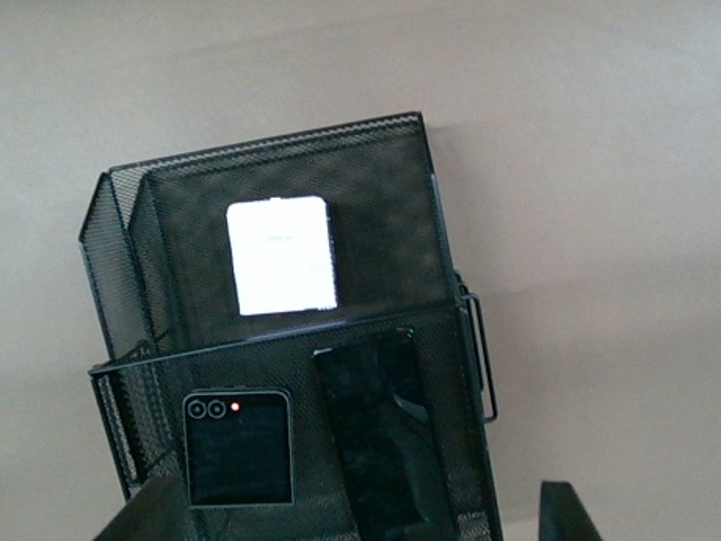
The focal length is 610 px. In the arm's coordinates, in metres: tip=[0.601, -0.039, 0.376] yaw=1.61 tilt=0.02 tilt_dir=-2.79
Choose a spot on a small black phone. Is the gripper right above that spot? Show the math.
Small black phone: at (237, 430)
Spot straight below the gripper: (388, 328)
Offset right in the image ≈ -0.104 m
Offset up in the image ≈ -0.069 m
Image right, in the arm's axes = (cos(yaw), sin(yaw)) = (cos(1.61), sin(1.61)) = (-0.039, 0.999)
Image up, in the arm's axes = (-sin(yaw), cos(yaw)) = (-0.999, -0.039)
Move = offset right * image right + offset up * image up = -0.104 * (-0.039, 0.999) + (-0.069) * (-0.999, -0.039) = (0.073, -0.101) m
Target = tip + move = (0.601, -0.039) + (0.073, -0.101) = (0.674, -0.140) m
Distance to move = sqrt(0.073^2 + (-0.101)^2) = 0.125 m
Lined up (within 0.02 m)? 0.125 >= 0.02, so no
